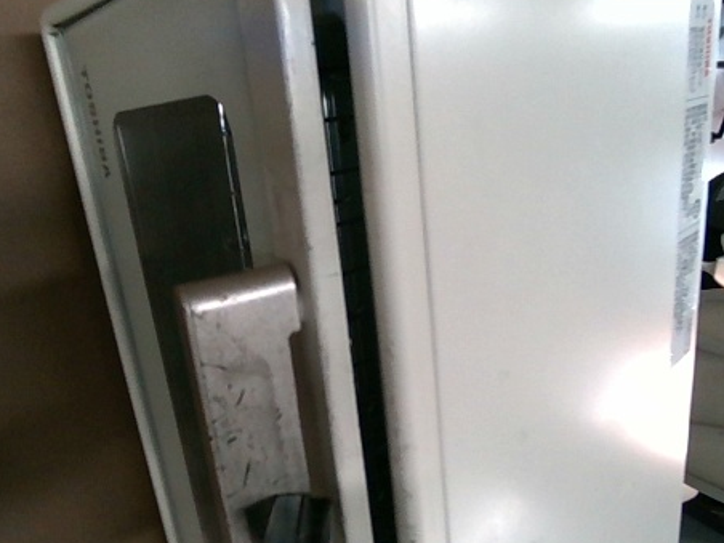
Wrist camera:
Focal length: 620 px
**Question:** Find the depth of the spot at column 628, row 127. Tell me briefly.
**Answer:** 8.2 inches, roughly.

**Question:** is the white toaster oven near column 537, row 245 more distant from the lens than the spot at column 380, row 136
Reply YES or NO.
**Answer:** YES

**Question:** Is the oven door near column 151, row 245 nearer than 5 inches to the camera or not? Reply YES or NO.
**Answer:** NO

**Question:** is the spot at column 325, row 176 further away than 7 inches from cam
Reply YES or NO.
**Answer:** NO

